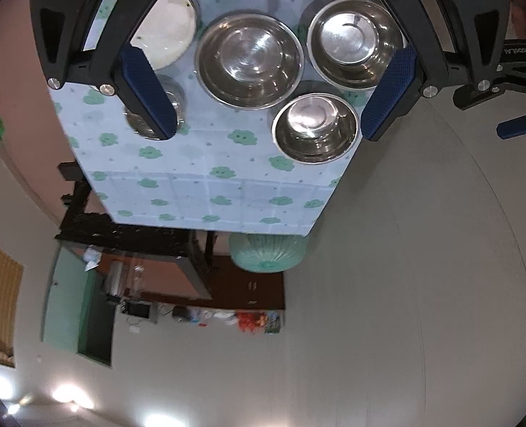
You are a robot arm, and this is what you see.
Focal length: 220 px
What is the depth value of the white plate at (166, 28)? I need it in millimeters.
262 mm
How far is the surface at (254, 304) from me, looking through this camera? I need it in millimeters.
2723 mm
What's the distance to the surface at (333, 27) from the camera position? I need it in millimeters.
267 mm
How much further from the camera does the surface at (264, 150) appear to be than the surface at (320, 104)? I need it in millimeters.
106 mm
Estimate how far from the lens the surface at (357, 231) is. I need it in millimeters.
1000 mm
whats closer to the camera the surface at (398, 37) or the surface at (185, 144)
The surface at (398, 37)
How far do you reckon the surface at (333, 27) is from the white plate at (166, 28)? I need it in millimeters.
294 mm
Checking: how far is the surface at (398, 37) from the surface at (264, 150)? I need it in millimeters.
392 mm
